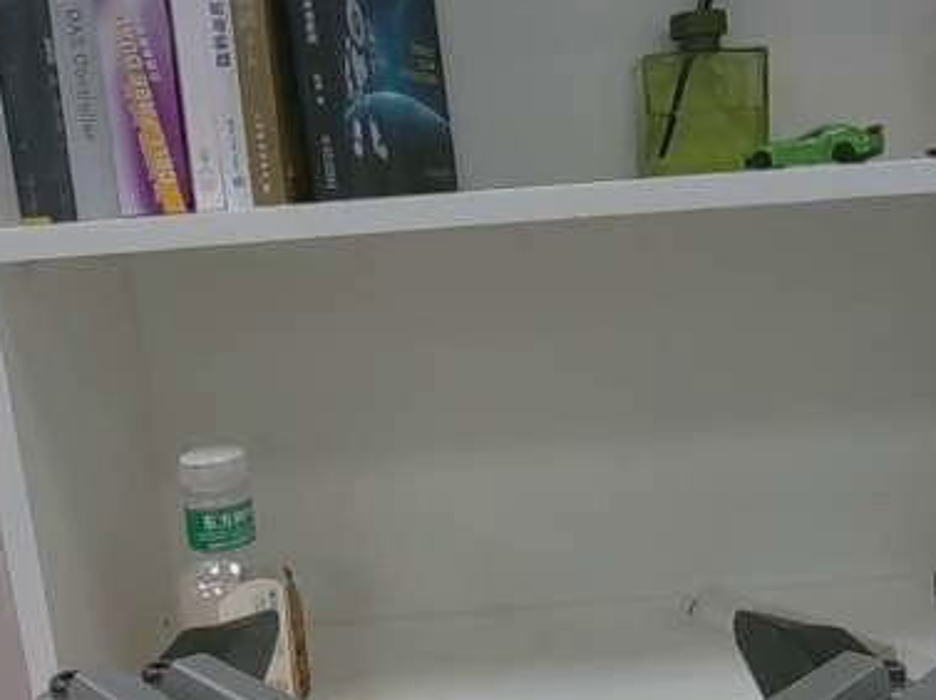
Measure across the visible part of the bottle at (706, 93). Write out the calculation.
Physical size ≈ 9.2 cm
Edges: (639, 93), (768, 93)
Size in pixels = 768 − 639 = 129 px
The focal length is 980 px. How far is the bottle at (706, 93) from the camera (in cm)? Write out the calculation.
Depth = focal length × physical size ÷ size in pixels = 980 × 9.2 ÷ 129 = 69.9 cm
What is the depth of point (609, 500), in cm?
80.4
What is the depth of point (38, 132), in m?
0.566
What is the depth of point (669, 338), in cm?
77.8
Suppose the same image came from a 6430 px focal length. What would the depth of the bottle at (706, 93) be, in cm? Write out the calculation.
Depth = focal length × physical size ÷ size in pixels = 6430 × 9.2 ÷ 129 = 458.6 cm
